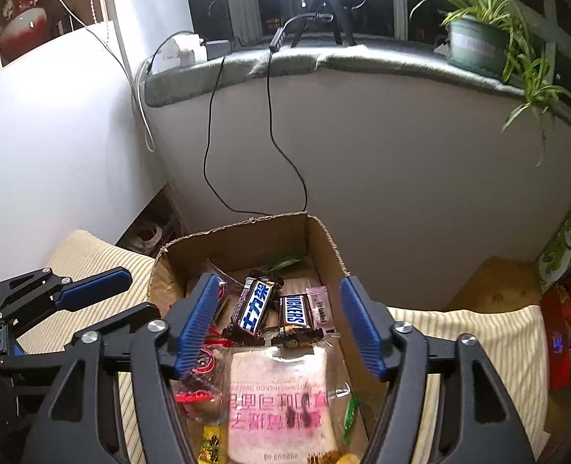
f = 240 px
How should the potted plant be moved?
Hold it by the pot and keep it upright, taking care not to crush the trailing leaves.

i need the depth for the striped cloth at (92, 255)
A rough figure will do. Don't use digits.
thirty-one centimetres

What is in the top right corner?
A green potted plant

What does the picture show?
A gripper is poised over an open cardboard box of wrapped sweets on a striped cloth, with a windowsill behind.

